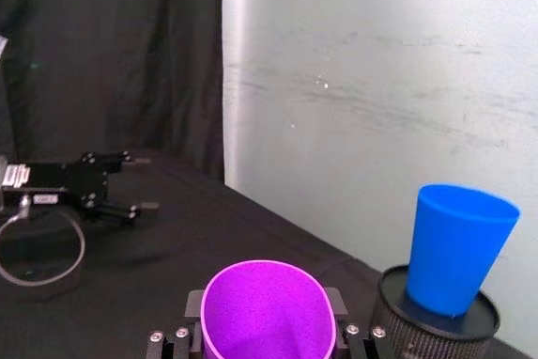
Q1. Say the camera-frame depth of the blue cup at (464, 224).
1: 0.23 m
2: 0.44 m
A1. 1

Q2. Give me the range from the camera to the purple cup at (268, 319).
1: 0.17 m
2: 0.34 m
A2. 1

